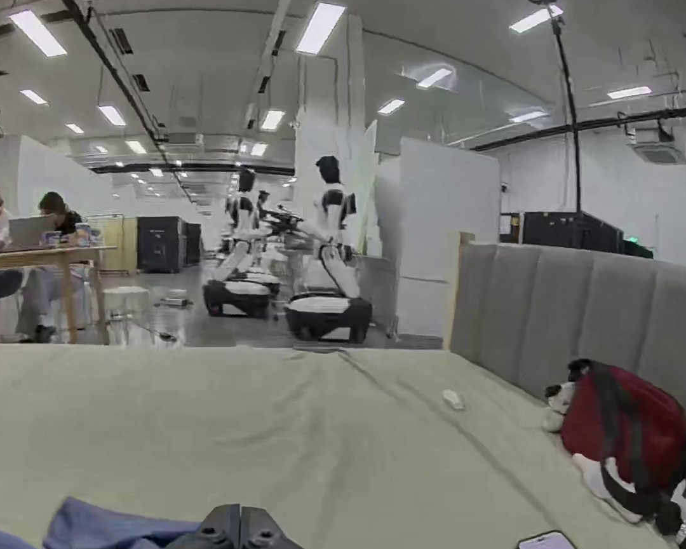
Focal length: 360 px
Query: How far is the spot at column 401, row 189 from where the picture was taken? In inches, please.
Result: roughly 121.6 inches
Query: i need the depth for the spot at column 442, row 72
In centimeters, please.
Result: roughly 712.2 centimeters
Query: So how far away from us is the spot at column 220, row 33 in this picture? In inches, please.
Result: roughly 224.4 inches
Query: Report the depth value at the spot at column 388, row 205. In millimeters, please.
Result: roughly 3498 millimeters
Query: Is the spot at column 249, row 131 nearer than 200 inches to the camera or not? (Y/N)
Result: N
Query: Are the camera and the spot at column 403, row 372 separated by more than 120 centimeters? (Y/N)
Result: N
